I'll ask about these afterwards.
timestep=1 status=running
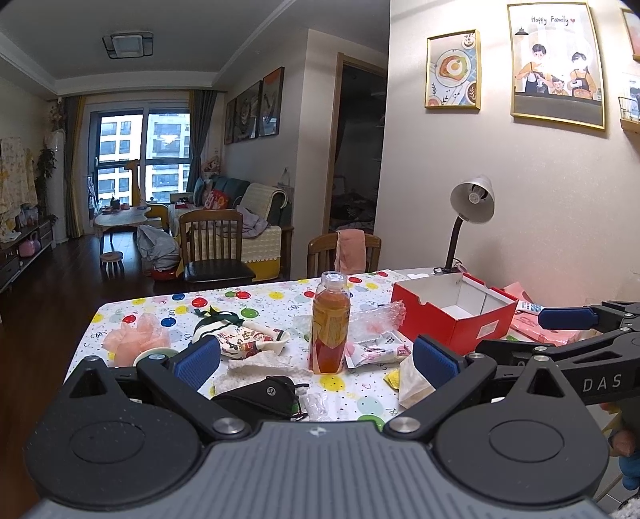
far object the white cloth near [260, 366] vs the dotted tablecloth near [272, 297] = dotted tablecloth
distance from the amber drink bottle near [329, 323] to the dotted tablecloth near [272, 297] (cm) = 35.1
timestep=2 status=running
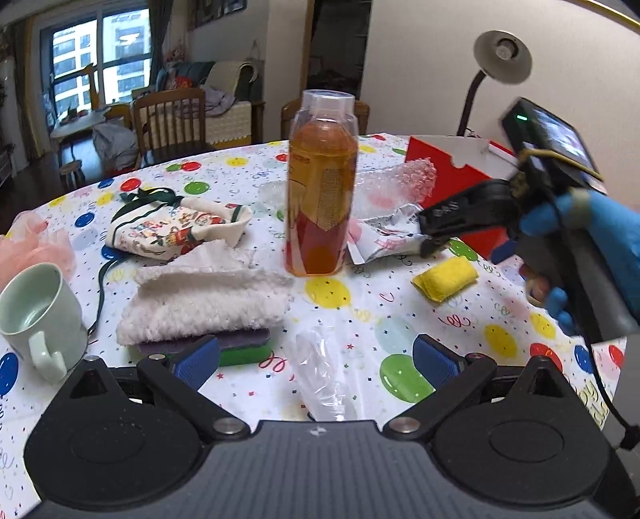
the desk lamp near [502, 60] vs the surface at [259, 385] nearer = surface at [259, 385]
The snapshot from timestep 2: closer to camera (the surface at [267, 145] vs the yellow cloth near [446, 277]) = yellow cloth near [446, 277]
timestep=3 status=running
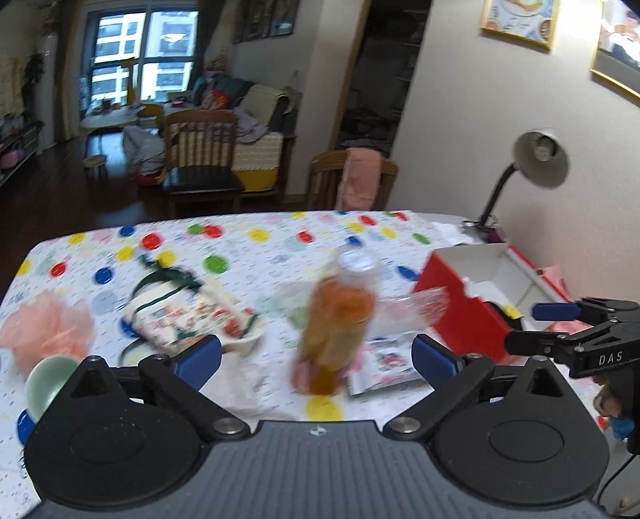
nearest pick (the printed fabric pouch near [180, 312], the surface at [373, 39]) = printed fabric pouch near [180, 312]
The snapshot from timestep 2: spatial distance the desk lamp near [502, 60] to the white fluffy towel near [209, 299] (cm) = 74.6
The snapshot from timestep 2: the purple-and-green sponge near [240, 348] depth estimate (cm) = 21.6
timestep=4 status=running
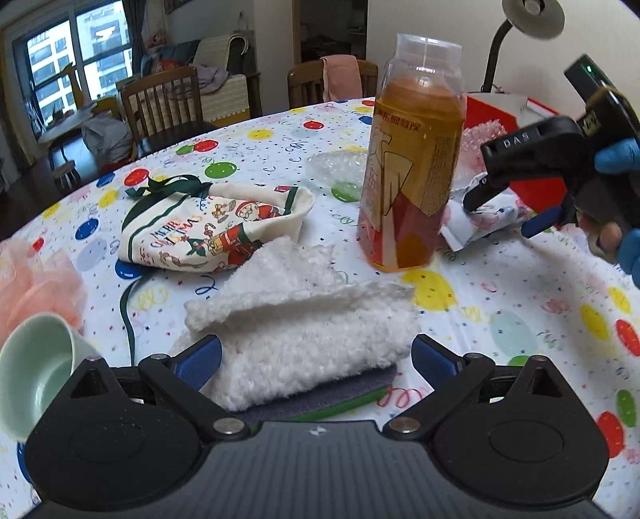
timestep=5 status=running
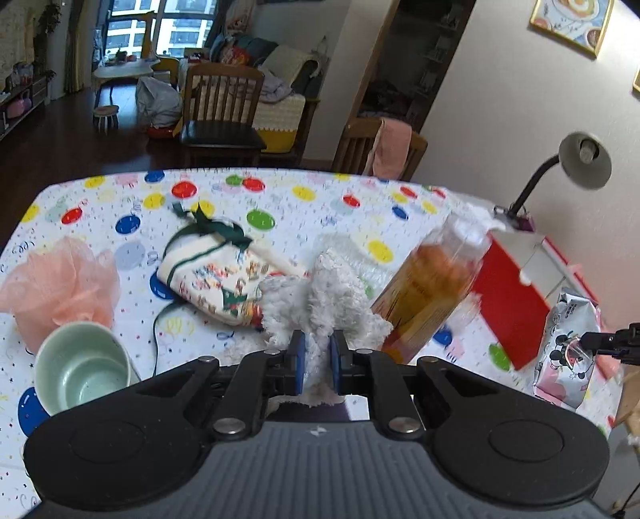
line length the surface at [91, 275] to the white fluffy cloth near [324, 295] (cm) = 22.0
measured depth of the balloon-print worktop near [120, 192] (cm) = 40.3
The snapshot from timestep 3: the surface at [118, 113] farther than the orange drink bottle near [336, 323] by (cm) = 229.0
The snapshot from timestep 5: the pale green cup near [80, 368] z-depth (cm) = 19.0
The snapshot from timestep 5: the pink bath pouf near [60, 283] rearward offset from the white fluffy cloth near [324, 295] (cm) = 3.4
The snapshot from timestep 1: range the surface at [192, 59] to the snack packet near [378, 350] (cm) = 406.3
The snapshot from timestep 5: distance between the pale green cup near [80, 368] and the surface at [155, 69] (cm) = 392.9
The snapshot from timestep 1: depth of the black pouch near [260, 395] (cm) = 38.3
